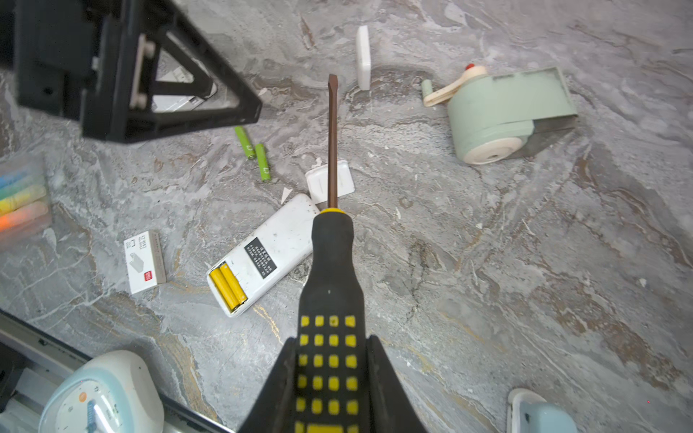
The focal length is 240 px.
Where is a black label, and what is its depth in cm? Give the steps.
Pixel: (258, 254)
Edge pixels: (250, 242), (270, 273)
Apparent size = sqrt((270 - 250)^2 + (273 - 242)^2) = 37 px
Actual size: about 3.7 cm
Distance from the camera = focal length * actual size / apparent size = 240 * 3.7 / 37 = 24.0 cm
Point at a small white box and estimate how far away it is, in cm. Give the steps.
Pixel: (143, 247)
Edge pixels: (140, 234), (148, 288)
Apparent size = sqrt((148 - 140)^2 + (288 - 234)^2) = 55 px
Actual size: about 5.7 cm
Distance from the camera = focal length * actual size / apparent size = 240 * 5.7 / 55 = 24.9 cm
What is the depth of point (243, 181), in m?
0.284
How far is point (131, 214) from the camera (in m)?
0.292
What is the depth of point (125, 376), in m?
0.223
